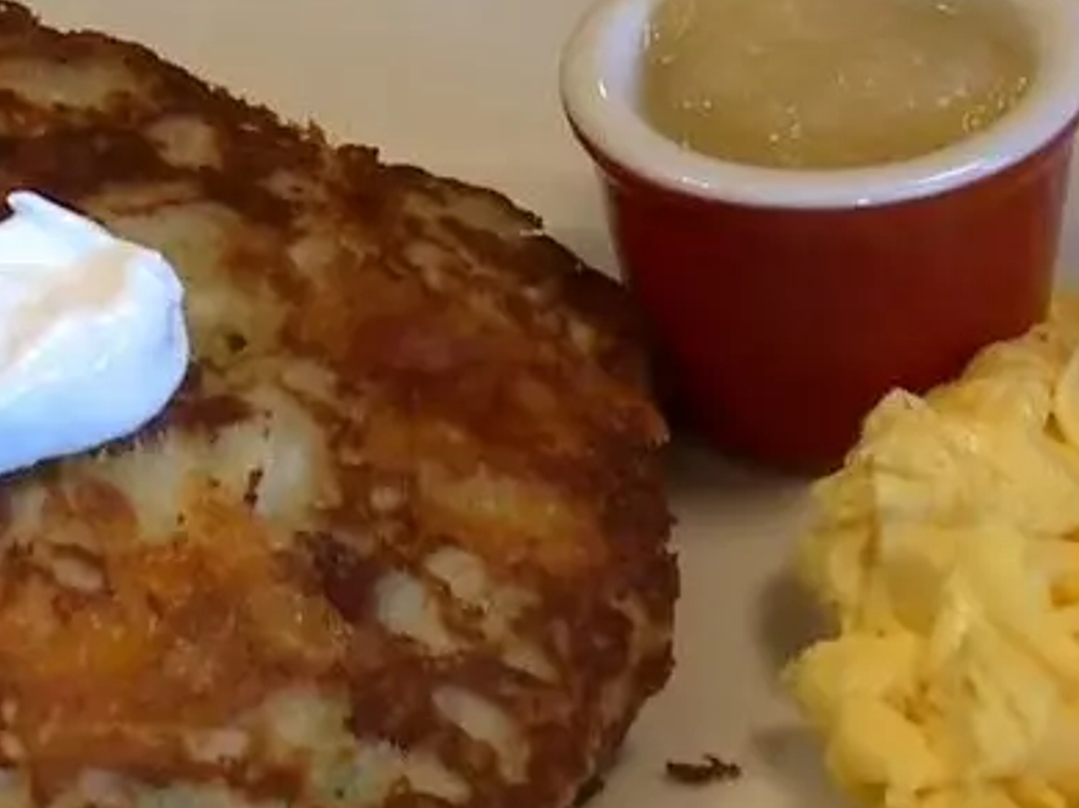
<question>What is the depth value of the applesauce at (825,67)?</question>
<answer>549mm.</answer>
<question>What distance is the red ramekin at (850,236) from the camera at?</question>
<answer>536mm.</answer>
